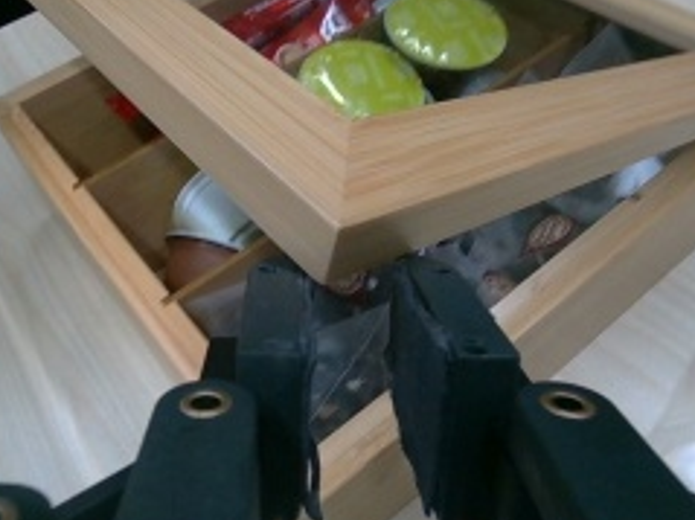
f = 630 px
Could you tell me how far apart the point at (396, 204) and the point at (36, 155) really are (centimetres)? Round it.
The actual distance between the point at (396, 204) and the point at (36, 155) is close to 20 centimetres.

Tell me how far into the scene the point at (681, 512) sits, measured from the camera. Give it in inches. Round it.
The depth of the point at (681, 512) is 2 inches.

